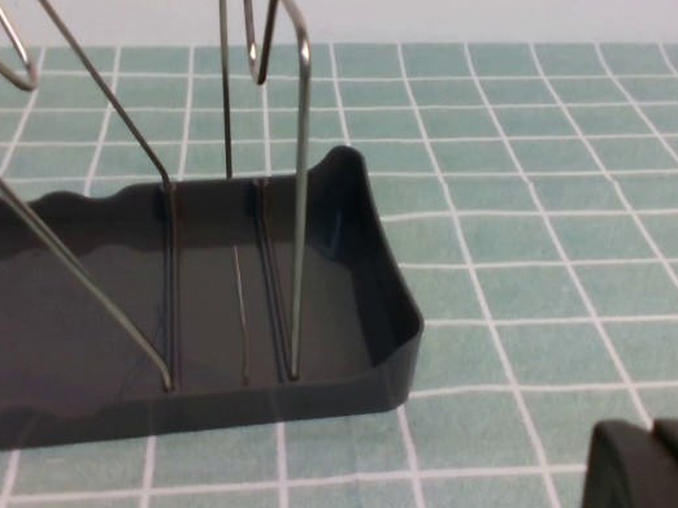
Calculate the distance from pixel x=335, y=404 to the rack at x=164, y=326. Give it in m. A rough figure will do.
0.09
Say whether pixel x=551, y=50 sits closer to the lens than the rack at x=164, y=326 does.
No
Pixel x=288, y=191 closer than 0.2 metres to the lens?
No
